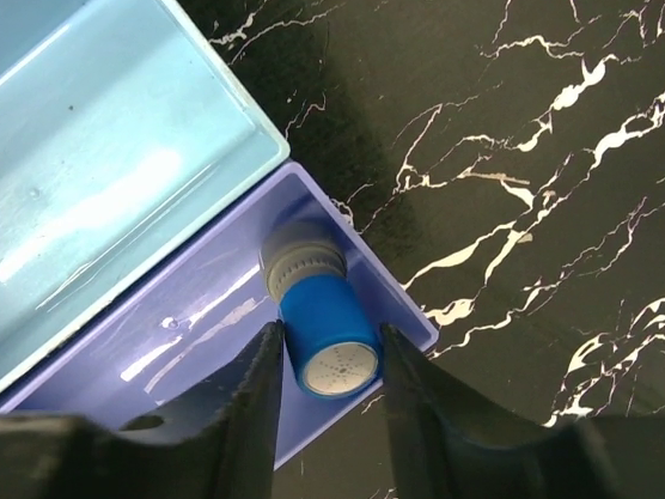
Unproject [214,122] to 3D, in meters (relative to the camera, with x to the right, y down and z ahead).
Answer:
(-0.044, -0.047, 0.174)

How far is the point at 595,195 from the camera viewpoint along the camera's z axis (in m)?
0.226

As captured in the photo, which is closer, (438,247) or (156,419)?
(156,419)

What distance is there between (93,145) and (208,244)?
5.5cm

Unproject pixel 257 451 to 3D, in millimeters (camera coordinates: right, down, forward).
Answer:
(-16, 42, 97)

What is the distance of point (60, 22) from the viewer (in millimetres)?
155

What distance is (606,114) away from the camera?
0.213 metres

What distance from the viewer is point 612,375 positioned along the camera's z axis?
0.270 meters

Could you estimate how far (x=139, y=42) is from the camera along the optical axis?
16.2cm

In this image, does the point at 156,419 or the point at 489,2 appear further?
the point at 489,2

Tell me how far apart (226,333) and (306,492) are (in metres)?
0.108

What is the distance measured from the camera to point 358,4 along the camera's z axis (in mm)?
176

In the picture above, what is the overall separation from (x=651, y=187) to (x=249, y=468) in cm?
23.8

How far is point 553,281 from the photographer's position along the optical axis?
0.780 feet

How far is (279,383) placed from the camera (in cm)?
13.2

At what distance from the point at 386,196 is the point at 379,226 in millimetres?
14

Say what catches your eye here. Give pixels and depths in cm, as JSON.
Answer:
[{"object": "cylinder", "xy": [319, 320], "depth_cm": 12.7}]

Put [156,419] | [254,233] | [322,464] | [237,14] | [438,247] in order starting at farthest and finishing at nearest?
[322,464]
[438,247]
[254,233]
[237,14]
[156,419]
